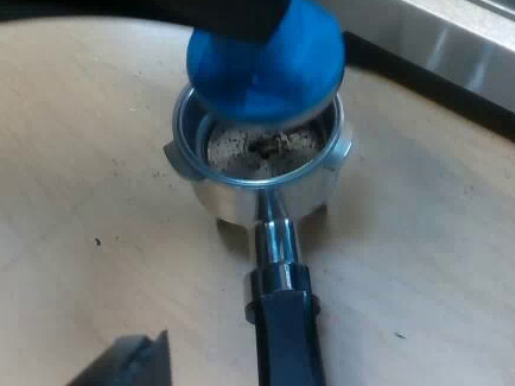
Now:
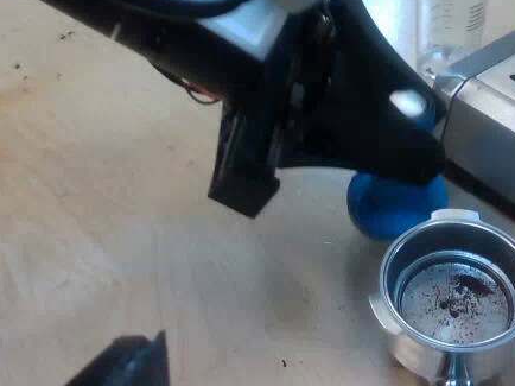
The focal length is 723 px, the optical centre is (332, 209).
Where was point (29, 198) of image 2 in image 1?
out of view
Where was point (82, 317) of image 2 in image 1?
out of view
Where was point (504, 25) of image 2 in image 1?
out of view
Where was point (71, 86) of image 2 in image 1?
out of view
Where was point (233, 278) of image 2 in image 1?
[30, 163]
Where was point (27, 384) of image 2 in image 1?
out of view
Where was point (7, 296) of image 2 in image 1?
out of view
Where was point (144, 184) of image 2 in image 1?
out of view
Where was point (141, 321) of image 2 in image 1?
out of view
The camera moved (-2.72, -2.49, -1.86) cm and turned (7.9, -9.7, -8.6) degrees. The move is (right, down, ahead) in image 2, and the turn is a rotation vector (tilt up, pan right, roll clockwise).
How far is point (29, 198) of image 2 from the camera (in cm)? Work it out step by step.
Match in image 1: out of view, so can't triangulate
Estimated depth ~ 41.4 cm
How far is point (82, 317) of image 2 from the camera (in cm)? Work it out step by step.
Match in image 1: out of view, so can't triangulate
Estimated depth ~ 35.1 cm
